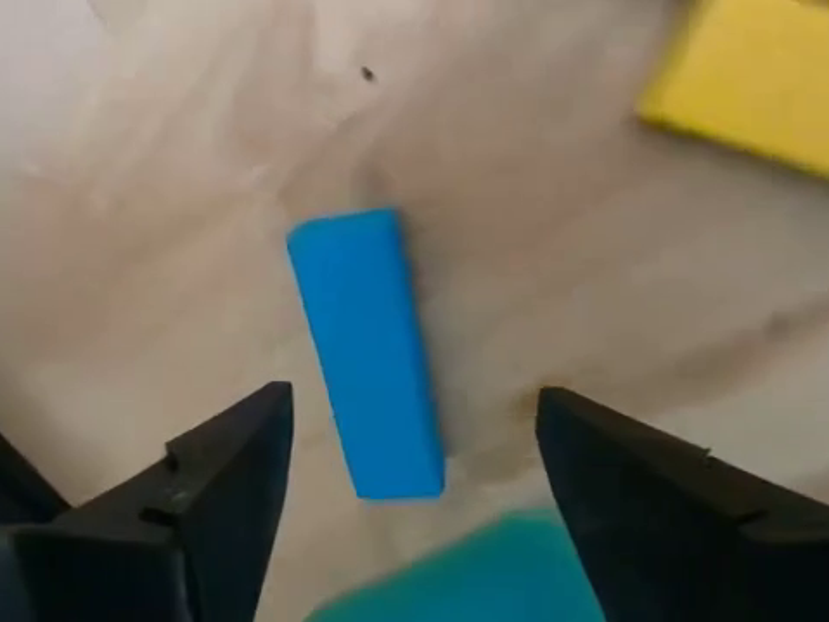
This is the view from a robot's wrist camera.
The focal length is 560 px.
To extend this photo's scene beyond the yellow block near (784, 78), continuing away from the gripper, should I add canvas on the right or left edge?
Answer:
right
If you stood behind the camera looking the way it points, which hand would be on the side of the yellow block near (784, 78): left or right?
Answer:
right
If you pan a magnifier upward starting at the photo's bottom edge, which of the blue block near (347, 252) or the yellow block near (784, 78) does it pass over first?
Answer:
the blue block
